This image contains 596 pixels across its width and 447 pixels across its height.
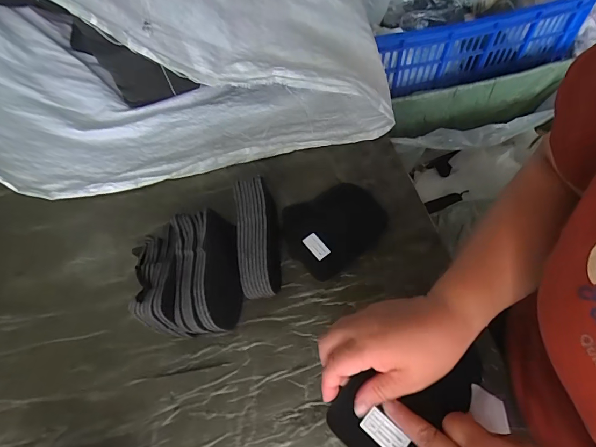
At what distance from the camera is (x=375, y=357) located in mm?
295

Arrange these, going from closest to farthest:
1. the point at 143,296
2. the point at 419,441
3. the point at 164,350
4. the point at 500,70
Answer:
the point at 419,441
the point at 143,296
the point at 164,350
the point at 500,70

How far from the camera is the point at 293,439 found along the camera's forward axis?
1.387 feet

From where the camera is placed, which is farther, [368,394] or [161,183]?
[161,183]

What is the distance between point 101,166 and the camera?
0.64m

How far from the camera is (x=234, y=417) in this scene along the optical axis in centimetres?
44.2

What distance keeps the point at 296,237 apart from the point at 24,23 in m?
0.57

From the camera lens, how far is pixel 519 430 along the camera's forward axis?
39.8 cm

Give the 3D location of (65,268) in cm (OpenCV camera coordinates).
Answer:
(-32.4, 6.3, 56.3)

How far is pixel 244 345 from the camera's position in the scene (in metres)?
0.48

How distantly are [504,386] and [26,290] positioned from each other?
2.086ft

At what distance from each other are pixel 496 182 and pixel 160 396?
30.12 inches

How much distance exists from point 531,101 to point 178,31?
2.860 feet

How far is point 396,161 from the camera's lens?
61.9 centimetres

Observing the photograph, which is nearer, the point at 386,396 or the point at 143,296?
the point at 386,396

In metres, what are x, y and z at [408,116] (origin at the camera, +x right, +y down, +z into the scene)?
(0.266, -0.255, 0.875)

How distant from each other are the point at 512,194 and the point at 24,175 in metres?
0.66

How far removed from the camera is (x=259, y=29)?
0.56 m

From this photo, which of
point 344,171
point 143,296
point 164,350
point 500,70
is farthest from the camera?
point 500,70

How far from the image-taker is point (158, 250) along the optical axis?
464mm

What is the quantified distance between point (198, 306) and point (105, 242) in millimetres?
220

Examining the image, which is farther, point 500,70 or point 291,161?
point 500,70

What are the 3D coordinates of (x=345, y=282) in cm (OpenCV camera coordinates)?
(6.7, 8.0, 50.8)
